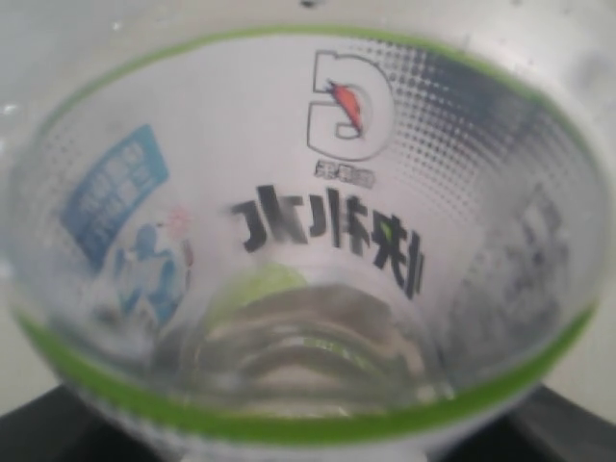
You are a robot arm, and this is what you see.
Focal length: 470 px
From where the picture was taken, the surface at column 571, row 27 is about 14.1 inches away.
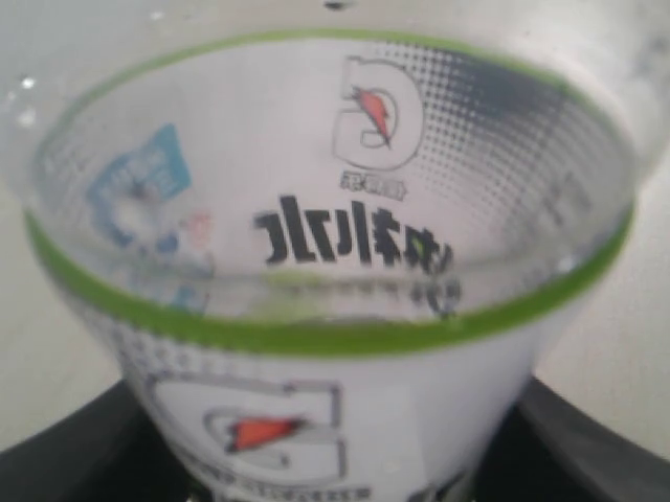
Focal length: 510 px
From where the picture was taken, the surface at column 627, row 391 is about 6.7 inches away.
